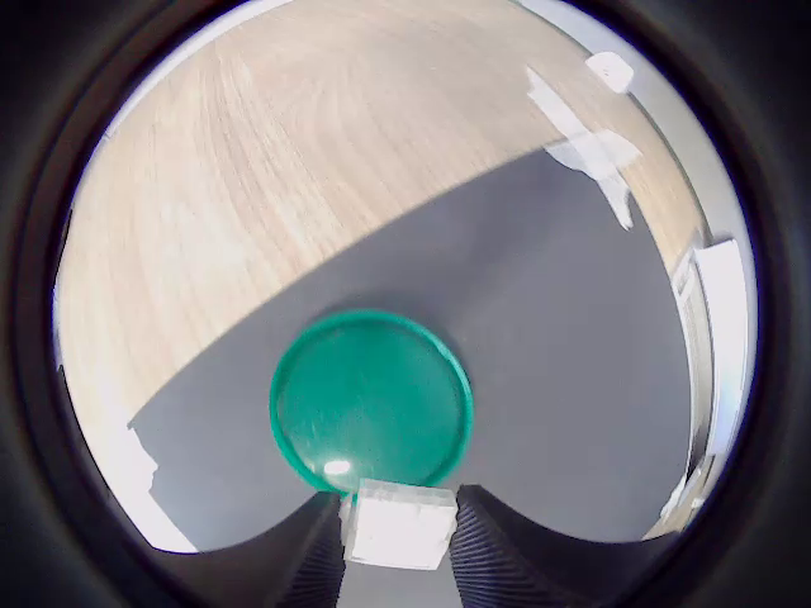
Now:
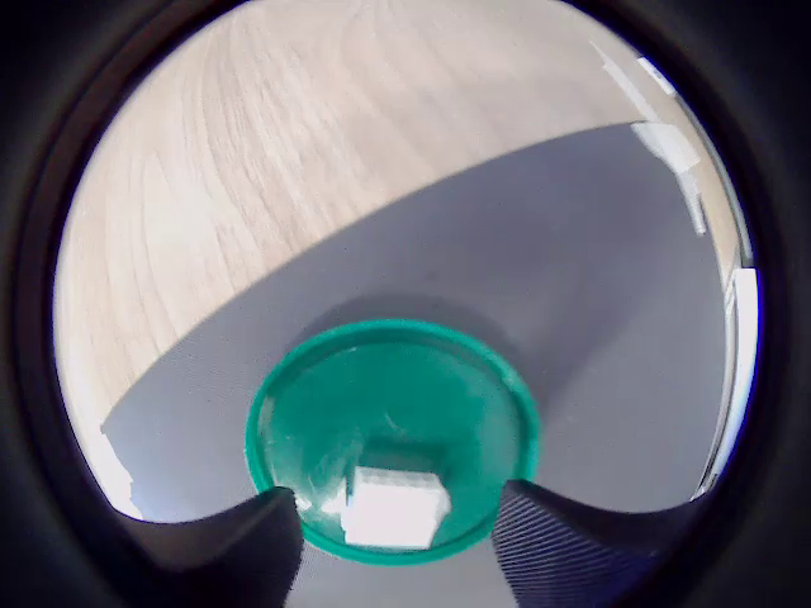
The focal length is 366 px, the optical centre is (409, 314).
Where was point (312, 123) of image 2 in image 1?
[302, 190]
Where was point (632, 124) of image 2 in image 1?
[547, 147]
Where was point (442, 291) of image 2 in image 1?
[390, 294]
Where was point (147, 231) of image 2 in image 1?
[187, 263]
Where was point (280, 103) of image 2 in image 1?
[278, 173]
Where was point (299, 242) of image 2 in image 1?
[301, 268]
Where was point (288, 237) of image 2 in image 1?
[294, 266]
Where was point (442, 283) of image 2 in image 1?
[390, 289]
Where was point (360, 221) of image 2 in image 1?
[337, 254]
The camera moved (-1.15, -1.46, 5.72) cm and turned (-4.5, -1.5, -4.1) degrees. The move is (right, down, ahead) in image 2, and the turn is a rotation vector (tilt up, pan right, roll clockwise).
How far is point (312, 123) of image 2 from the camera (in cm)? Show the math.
In image 1: (302, 190)
Lens distortion: too large to triangulate
Depth ≈ 8.6 cm
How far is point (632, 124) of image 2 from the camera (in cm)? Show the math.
In image 1: (547, 147)
Lens distortion: too large to triangulate
Depth ≈ 9.7 cm
